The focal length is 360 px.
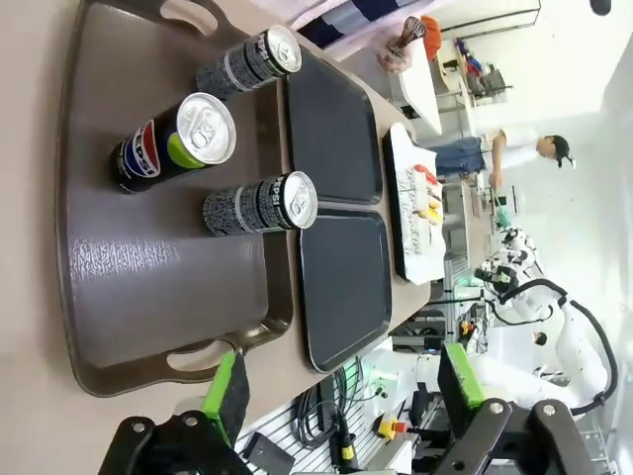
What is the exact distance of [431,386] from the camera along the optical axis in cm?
99.5

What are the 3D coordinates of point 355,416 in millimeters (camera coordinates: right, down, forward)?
(114, 505, 960)

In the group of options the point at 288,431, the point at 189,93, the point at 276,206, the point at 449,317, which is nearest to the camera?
the point at 276,206

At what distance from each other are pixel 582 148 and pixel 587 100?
597mm

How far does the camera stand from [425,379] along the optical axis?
1.01 meters

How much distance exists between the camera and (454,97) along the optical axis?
3.90 m

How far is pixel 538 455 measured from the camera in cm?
7.3

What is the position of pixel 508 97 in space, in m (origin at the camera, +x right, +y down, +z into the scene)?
(2.348, -1.771, 3.696)

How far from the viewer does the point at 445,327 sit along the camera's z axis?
2.84m

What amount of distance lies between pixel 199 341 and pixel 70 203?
7.48 inches

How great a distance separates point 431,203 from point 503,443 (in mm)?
1000

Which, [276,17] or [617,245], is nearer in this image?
[276,17]

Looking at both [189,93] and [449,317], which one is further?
[449,317]

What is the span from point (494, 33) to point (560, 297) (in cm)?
434.9

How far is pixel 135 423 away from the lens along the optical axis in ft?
0.29

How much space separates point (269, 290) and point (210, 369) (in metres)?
0.15

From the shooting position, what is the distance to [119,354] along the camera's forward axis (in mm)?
273

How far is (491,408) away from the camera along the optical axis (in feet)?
0.27

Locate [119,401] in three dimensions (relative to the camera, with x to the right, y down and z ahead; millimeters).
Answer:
(-177, 142, 267)

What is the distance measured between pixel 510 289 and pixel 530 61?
391.4 centimetres

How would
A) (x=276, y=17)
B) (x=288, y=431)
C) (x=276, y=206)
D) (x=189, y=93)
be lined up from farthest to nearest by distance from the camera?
(x=288, y=431)
(x=276, y=17)
(x=189, y=93)
(x=276, y=206)

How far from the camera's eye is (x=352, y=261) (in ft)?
2.17
